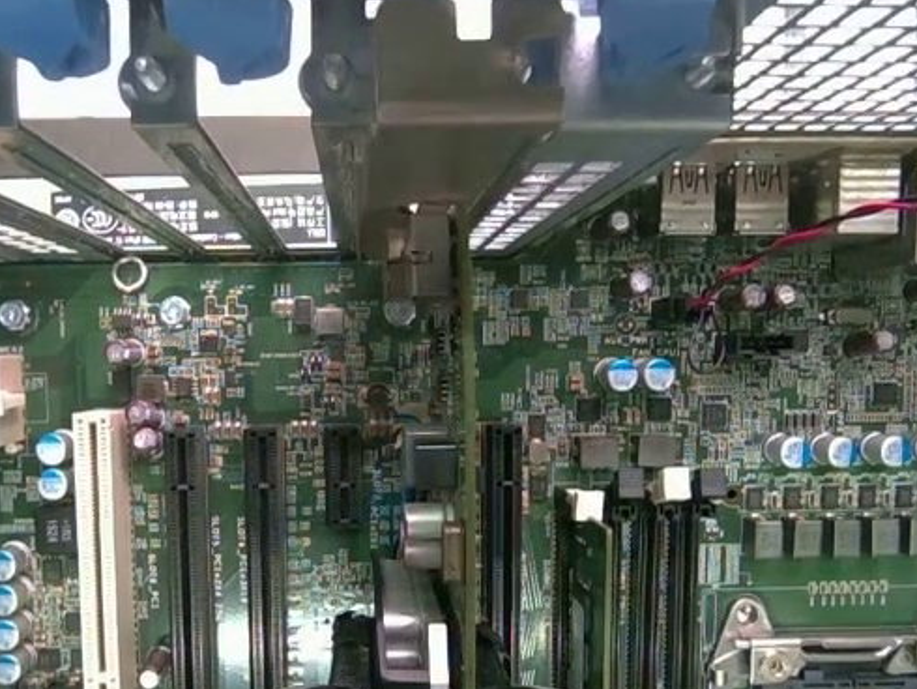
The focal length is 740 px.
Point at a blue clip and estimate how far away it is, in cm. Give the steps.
Pixel: (221, 17)
Edges: (167, 17), (291, 17)
Size in pixels = 291 - 167 = 124 px
Real size: about 1.2 cm
Depth = focal length * real size / size in pixels = 740 * 1.2 / 124 = 7.2 cm
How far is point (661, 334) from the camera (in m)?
0.191
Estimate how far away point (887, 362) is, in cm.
19.3
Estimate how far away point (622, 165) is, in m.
0.098
